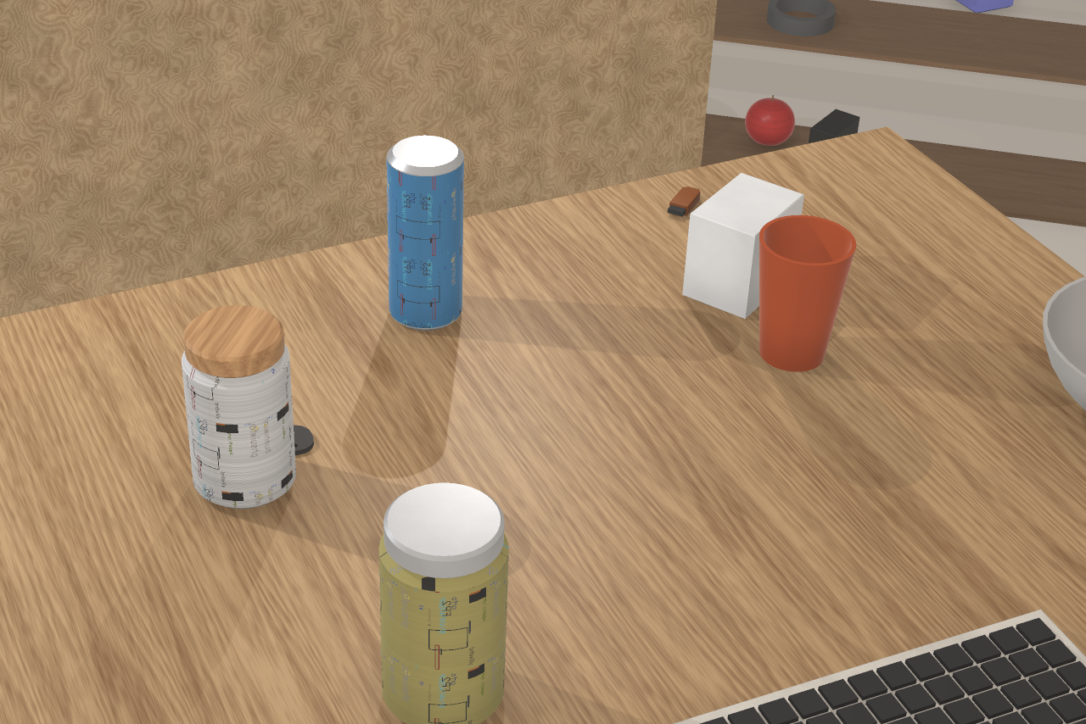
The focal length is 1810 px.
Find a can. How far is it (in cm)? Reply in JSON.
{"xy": [425, 231], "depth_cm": 125.0}
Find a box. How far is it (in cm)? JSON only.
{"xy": [733, 242], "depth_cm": 130.2}
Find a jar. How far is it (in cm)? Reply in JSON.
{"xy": [443, 605], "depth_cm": 92.6}
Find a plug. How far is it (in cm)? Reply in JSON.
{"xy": [684, 201], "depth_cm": 144.9}
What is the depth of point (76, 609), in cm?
105.6
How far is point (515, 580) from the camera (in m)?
1.090
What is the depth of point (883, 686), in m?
1.005
